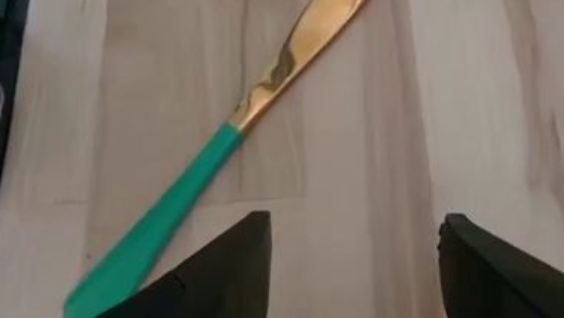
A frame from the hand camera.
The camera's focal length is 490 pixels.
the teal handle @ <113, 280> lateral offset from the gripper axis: left: 88 millimetres
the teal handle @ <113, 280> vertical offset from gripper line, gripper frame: down: 62 millimetres
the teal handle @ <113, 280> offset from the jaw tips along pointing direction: 66 millimetres
